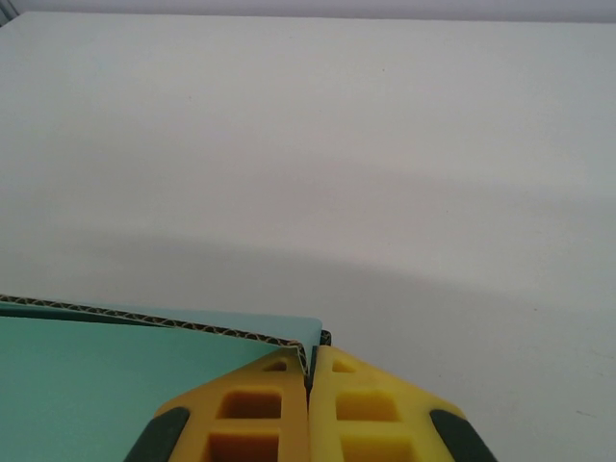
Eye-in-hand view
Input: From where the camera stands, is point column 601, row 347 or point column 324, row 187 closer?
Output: point column 601, row 347
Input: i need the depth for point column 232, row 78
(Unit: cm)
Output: 39.9 centimeters
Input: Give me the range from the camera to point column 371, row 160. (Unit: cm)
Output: 29.7 centimeters
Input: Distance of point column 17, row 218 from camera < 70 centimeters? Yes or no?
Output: yes
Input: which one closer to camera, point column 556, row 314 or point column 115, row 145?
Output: point column 556, row 314
